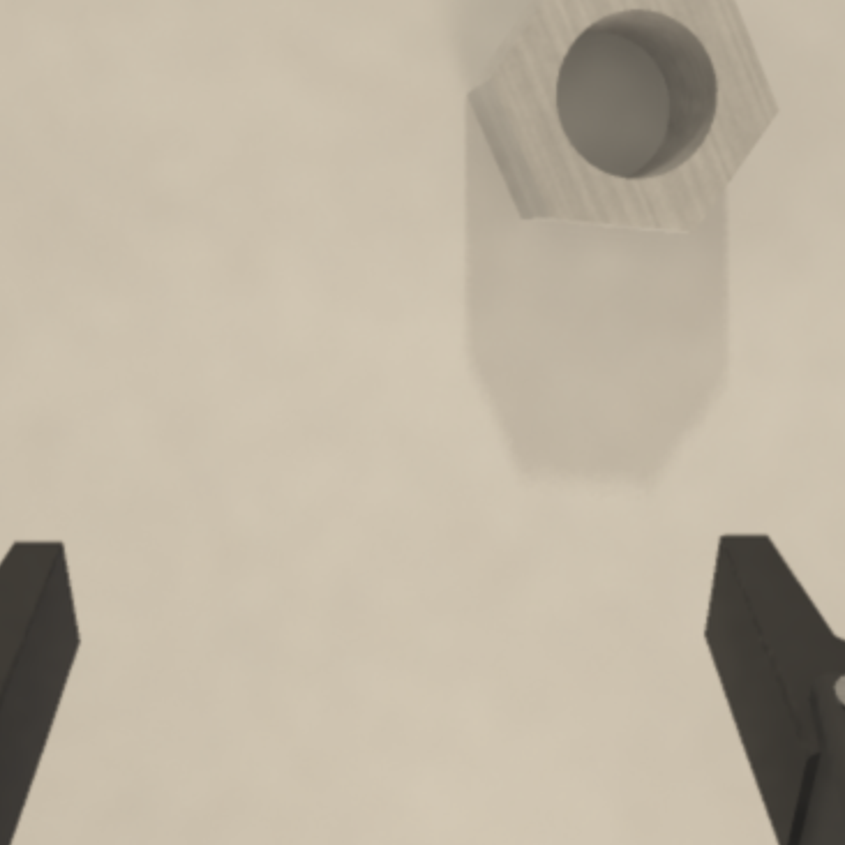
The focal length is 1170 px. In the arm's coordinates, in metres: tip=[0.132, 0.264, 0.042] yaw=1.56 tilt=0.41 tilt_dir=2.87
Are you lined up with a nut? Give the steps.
Nut: pixel (689, 65)
Where the gripper would land: (345, 461)
Gap right in the picture ~ 0.053 m
Gap up in the picture ~ 0.064 m
Picture right, in the arm's axes = (cos(yaw), sin(yaw)) = (cos(1.56), sin(1.56)) = (0.011, 1.000)
Picture up, in the arm's axes = (-sin(yaw), cos(yaw)) = (-1.000, 0.011)
Move = gap right * picture right + gap up * picture up = 0.053 * (0.011, 1.000) + 0.064 * (-1.000, 0.011) = (-0.063, 0.054) m
New position = tip + move = (0.132, 0.264) + (-0.063, 0.054) = (0.069, 0.318) m
Length of the move = sqrt((-0.063)**2 + 0.054**2) = 0.083 m
Lined up (within 0.02 m)? 0.083 >= 0.02, so no
